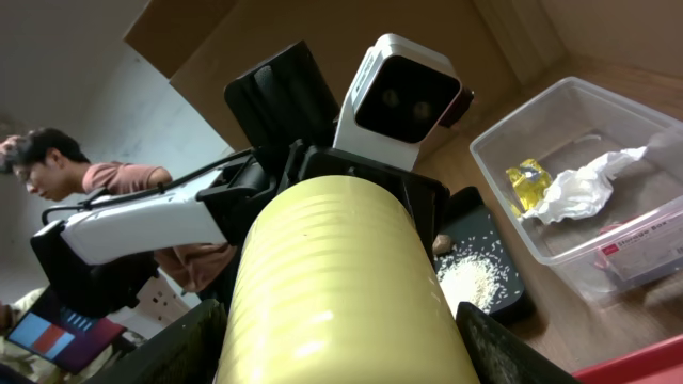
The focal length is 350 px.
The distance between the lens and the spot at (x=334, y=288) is 0.076 metres.
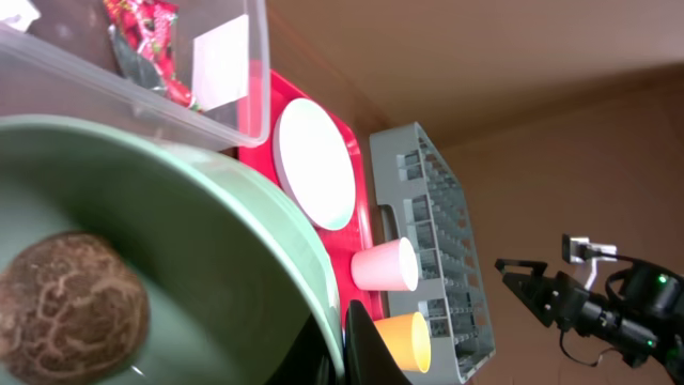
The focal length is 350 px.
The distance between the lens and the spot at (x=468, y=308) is 0.869 metres.
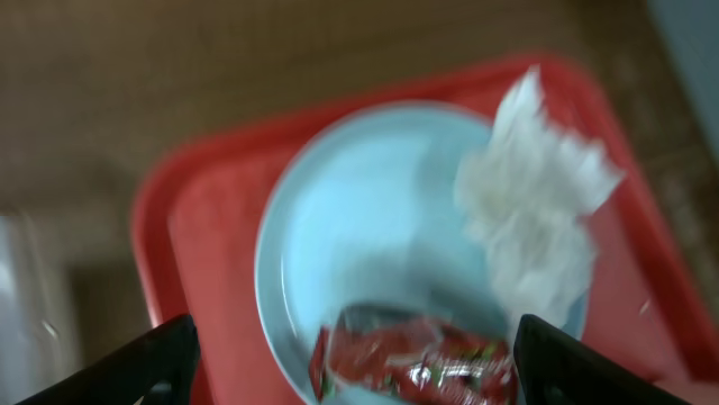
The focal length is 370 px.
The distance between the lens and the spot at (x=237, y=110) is 0.215 metres.
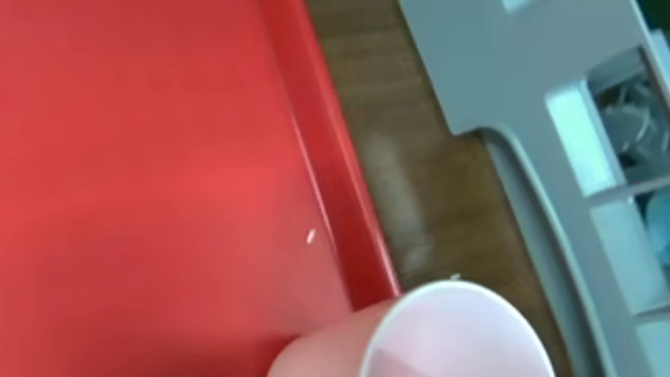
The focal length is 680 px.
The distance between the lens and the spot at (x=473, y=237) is 0.335 metres.
